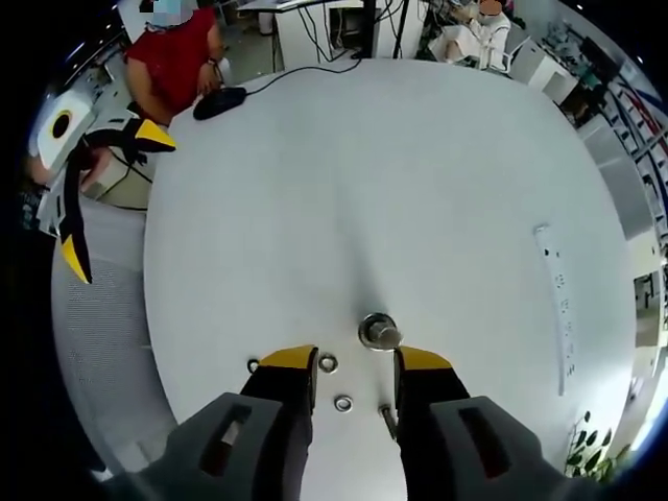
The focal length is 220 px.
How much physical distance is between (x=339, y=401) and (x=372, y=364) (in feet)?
0.17

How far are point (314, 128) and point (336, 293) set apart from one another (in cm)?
22.7

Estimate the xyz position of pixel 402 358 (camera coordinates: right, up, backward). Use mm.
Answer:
(27, -48, -91)

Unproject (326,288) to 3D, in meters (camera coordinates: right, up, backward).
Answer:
(-0.017, -0.035, -0.222)

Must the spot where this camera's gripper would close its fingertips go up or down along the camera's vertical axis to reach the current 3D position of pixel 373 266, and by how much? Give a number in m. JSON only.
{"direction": "up", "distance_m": 0.049}

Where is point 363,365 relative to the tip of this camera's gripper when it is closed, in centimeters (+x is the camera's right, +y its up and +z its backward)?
(1.6, -5.0, -7.6)

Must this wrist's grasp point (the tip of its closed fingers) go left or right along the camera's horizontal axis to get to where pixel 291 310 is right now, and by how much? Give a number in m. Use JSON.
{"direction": "left", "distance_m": 0.057}

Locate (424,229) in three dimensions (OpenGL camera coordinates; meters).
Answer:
(0.091, 0.028, -0.238)

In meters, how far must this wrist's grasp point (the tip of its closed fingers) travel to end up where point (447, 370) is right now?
0.06

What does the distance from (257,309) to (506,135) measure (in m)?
0.50

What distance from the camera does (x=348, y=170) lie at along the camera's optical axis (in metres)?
0.26

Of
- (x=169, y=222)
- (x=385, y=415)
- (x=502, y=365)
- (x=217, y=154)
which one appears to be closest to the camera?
(x=385, y=415)

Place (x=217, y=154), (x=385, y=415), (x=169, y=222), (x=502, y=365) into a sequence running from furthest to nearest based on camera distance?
1. (x=217, y=154)
2. (x=169, y=222)
3. (x=502, y=365)
4. (x=385, y=415)

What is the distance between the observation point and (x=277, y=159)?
10.38 inches

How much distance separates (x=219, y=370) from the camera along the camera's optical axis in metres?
0.20

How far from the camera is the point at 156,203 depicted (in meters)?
0.25

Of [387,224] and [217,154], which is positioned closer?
[387,224]

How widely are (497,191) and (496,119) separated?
203 millimetres

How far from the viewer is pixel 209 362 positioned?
0.20m

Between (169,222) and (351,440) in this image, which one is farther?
(169,222)

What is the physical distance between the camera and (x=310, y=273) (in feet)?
0.74

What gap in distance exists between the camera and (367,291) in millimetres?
221

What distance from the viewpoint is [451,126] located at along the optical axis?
28.6 cm

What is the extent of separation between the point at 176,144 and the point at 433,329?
49.7 cm

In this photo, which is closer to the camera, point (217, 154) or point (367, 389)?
point (367, 389)

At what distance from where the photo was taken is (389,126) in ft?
0.92

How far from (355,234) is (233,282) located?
145 mm
